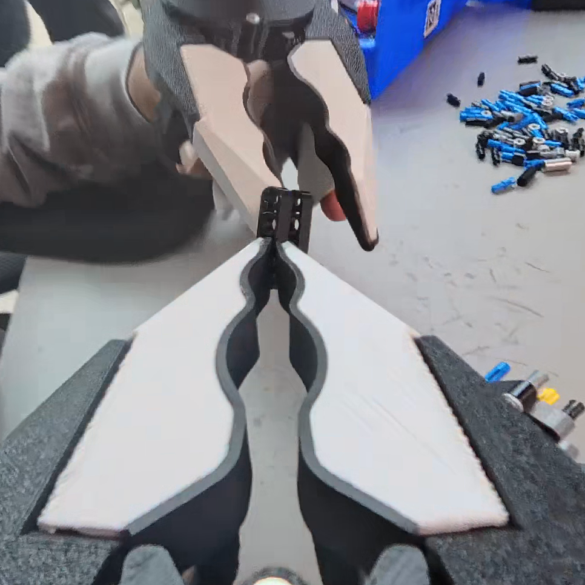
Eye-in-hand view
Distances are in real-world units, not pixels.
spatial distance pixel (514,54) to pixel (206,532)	53.3 cm
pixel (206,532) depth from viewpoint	7.1 cm
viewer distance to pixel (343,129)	20.1 cm
